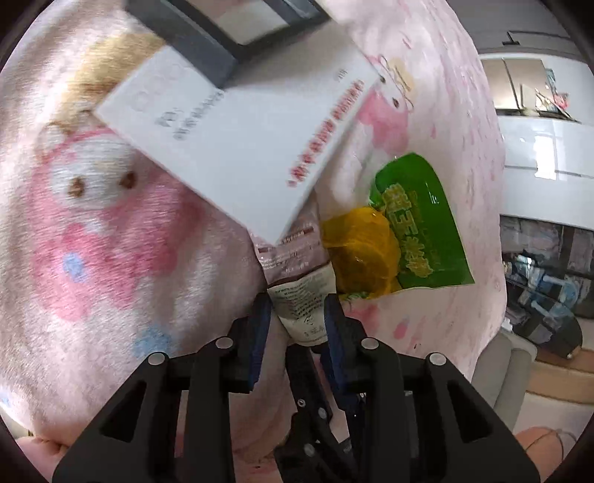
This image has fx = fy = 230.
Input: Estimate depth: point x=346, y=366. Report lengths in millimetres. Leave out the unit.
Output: 72
